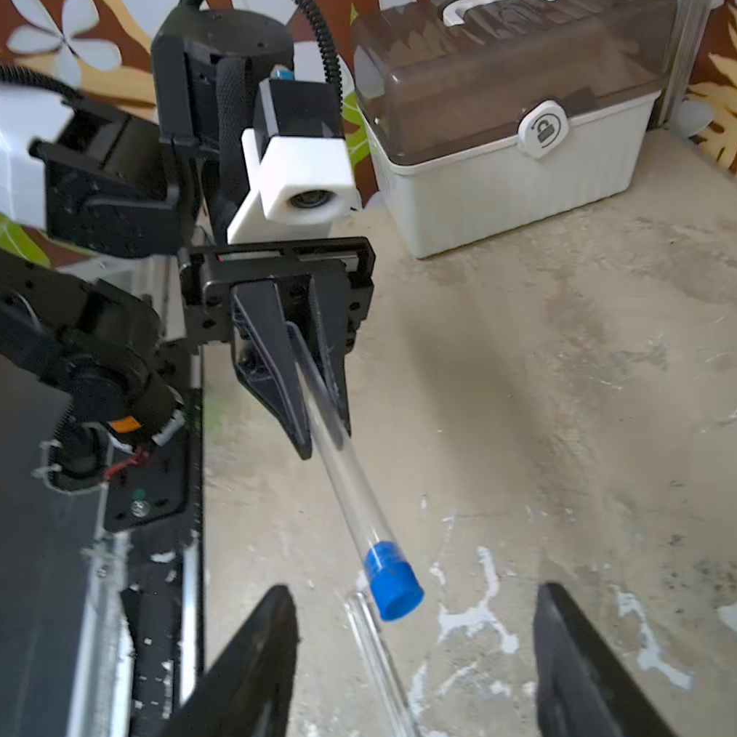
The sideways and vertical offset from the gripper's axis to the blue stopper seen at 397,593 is 0.6 cm to the left and 5.3 cm down.
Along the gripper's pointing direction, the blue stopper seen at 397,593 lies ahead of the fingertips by 4.4 cm.
